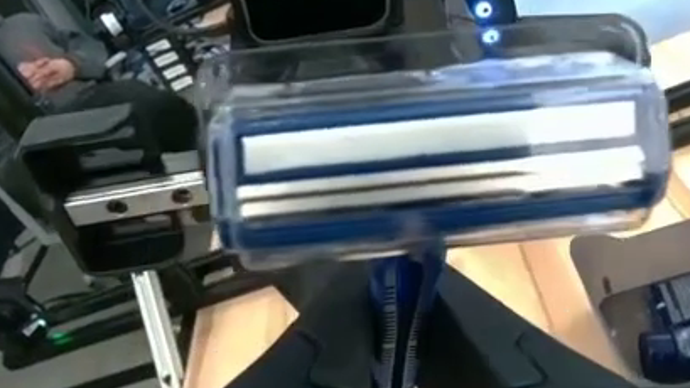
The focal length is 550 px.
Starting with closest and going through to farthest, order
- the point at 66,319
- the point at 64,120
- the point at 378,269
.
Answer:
the point at 378,269 → the point at 64,120 → the point at 66,319

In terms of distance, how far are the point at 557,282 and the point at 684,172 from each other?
16.8cm

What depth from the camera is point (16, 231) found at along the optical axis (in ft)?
9.642

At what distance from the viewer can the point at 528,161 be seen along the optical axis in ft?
0.225

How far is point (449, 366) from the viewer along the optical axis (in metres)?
0.083

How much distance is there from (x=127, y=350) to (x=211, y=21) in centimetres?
113.7

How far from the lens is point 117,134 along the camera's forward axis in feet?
0.506

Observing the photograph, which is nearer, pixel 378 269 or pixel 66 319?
pixel 378 269

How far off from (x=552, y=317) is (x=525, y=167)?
44.1 cm

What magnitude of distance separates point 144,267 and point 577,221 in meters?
0.153

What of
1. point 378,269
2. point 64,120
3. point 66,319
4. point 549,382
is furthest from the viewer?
point 66,319

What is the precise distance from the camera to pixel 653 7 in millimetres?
2106

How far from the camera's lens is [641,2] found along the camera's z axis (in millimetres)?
2165

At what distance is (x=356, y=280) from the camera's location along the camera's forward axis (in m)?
0.094

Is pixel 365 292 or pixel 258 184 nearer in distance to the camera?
pixel 258 184

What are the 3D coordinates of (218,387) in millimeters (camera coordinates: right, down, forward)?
(-128, 196, 559)

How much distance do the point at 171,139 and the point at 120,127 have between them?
0.026 m

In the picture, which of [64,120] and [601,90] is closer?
[601,90]

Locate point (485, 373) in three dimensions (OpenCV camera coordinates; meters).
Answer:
(0.018, 0.023, 0.070)

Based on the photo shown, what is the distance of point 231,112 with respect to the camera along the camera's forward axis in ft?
0.223

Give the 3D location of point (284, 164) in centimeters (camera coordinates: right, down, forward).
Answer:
(-0.7, -0.4, 6.8)

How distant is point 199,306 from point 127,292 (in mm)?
121

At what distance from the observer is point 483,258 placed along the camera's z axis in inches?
21.37
